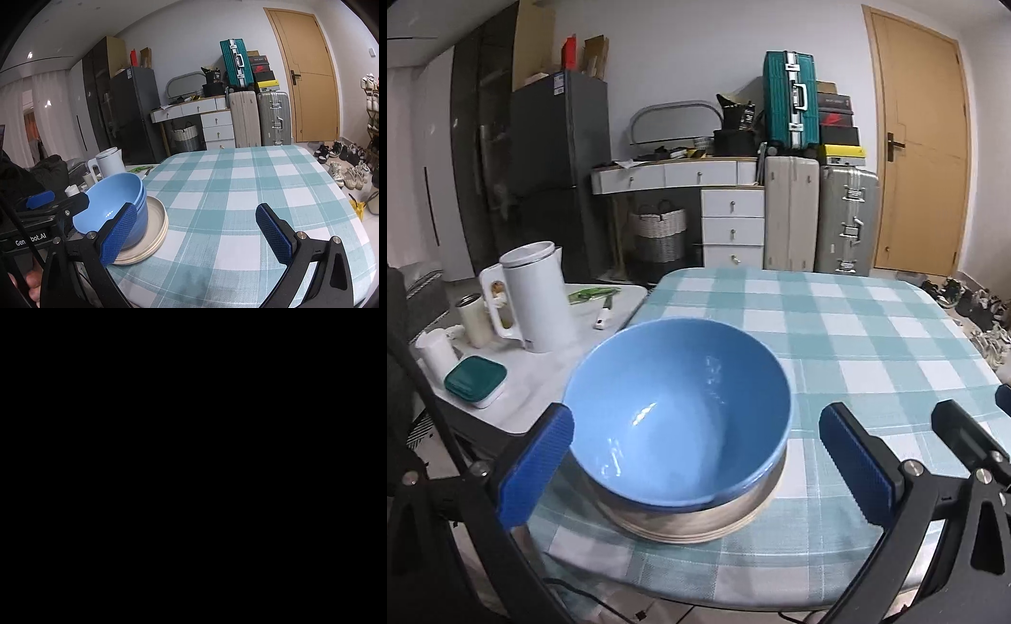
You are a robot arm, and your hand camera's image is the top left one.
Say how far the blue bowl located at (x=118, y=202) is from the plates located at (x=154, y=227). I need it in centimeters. Approximately 10.6 centimeters.
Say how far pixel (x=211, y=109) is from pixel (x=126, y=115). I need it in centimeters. Approximately 118.3 centimeters.
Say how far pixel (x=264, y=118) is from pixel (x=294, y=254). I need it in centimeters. Approximately 156.5 centimeters.
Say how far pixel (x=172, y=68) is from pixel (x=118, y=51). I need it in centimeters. Approximately 108.9 centimeters.
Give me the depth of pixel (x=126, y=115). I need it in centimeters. Approximately 180.1 centimeters.
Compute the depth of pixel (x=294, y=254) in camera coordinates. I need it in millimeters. Approximately 50 millimeters.
